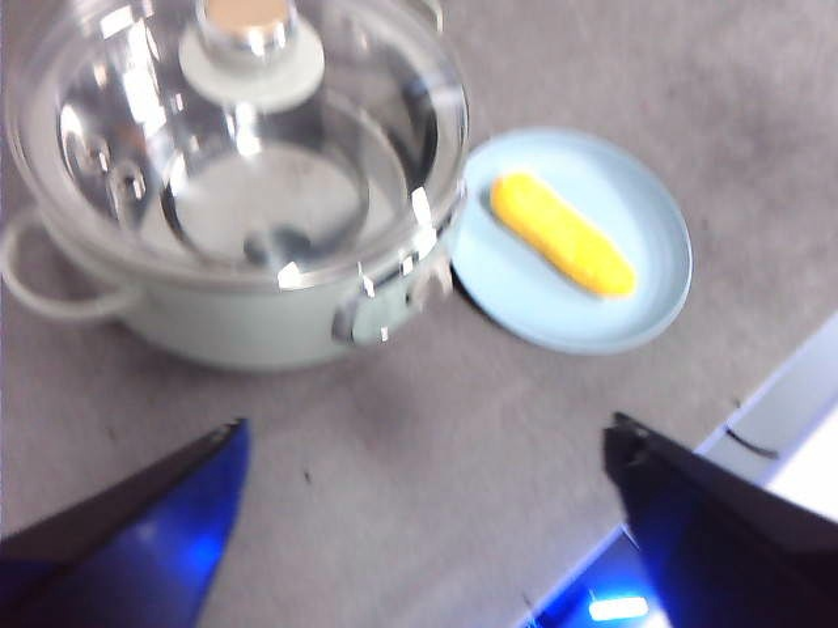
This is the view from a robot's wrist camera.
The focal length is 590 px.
Stitching this image onto the left end of a panorama, would the glossy yellow corn cob sit nearer the stitch line than the far edge? Yes
Imagine looking back at the camera from the far side of the scene. Would the glossy yellow corn cob be on your right or left compared to the lid? Left
Suppose a hand presses on the camera-view left side of the lid and shoves it sideways; will the lid go toward the gripper or away from the gripper? Toward the gripper
